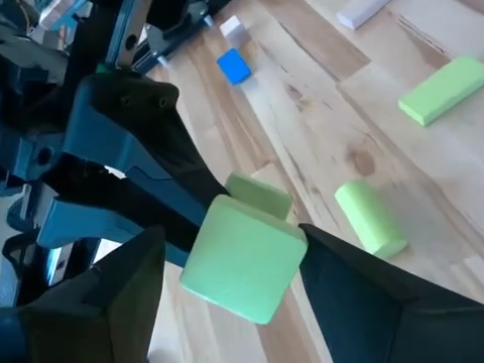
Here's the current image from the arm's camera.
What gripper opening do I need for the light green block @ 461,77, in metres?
0.032 m.
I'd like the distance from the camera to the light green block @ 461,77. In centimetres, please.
26.7 cm.
